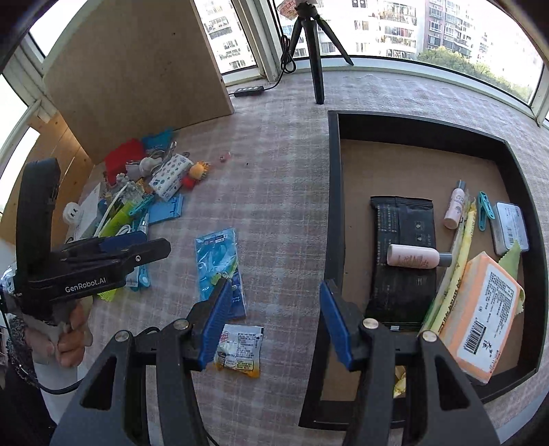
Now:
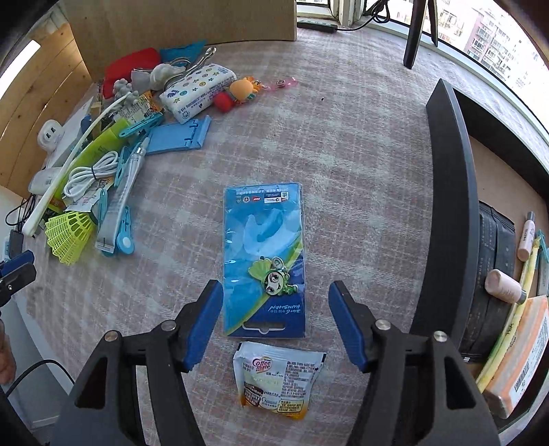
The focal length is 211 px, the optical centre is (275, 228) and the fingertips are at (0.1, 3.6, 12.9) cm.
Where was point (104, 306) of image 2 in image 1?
[134, 324]
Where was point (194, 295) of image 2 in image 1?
[187, 302]
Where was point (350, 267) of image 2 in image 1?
[268, 270]
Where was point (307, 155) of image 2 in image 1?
[238, 207]
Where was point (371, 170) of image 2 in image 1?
[279, 205]
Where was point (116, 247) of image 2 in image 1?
[139, 283]
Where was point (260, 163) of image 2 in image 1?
[213, 219]
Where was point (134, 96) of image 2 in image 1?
[132, 185]
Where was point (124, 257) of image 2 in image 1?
[145, 289]
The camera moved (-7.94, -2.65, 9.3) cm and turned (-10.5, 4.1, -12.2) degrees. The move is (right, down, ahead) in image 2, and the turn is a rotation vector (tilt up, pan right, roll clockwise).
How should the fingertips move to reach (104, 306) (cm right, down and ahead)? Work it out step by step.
Match in image 1: (134, 324)
Lens distortion: noticeable, but triangulation still works here
With the camera's turn undone = (134, 324) rotated by (10.5, -4.1, 12.2) degrees = (106, 252)
Shift in y = 252 - 306 = -54 px
Pixels from centre = 252 - 228 = 24 px
Depth = (focal length * move down - pixels from centre * move ahead) / shift = (211 * (-2.65) - 24 * 9.3) / (-54) = (-559.15 - 223.2) / (-54) = -782.35 / (-54) = 14.5 cm
Right of the camera ~ -16.6 cm
Down from the camera ~ 7.6 cm
From the fingertips = (right, down, depth) - fingertips = (-16.6, 7.6, 14.5) - (0.1, 3.6, 12.9) = (-16.7, 4.0, 1.6) cm
Is that point where the fingertips would close? no
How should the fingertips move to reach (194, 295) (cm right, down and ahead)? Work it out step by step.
Match in image 1: (187, 302)
Lens distortion: too large to triangulate
Estimated depth ~ 14.2 cm
Right of the camera ~ -6.0 cm
Down from the camera ~ 4.9 cm
From the fingertips = (right, down, depth) - fingertips = (-6.0, 4.9, 14.2) - (0.1, 3.6, 12.9) = (-6.1, 1.3, 1.3) cm
Is that point where the fingertips would close? no
